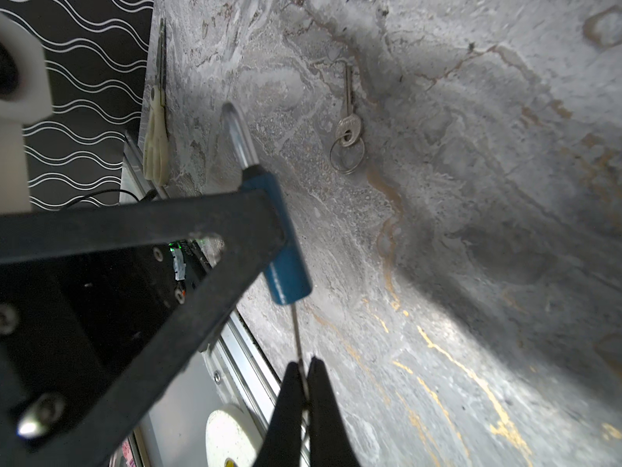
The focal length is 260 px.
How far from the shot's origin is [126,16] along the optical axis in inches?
15.02

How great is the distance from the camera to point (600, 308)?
0.307 ft

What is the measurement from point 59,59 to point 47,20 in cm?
4.4

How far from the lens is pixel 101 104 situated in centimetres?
41.9

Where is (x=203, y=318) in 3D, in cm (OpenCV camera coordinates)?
(-2.6, 1.9, 6.3)

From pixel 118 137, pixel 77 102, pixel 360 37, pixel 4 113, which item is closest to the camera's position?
pixel 4 113

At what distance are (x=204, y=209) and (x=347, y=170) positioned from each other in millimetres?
110

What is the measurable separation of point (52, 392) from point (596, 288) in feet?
0.529

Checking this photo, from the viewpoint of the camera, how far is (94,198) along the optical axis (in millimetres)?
486

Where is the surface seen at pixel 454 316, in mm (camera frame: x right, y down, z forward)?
(67, 37, 125)

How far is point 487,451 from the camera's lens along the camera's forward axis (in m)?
0.120

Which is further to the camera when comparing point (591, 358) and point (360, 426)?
point (360, 426)

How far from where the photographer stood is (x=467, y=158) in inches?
4.57

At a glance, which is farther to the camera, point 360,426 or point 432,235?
point 360,426

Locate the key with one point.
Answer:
(295,332)

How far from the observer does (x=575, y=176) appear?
0.095 metres

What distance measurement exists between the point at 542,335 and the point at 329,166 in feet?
0.416

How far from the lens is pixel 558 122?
9.7cm
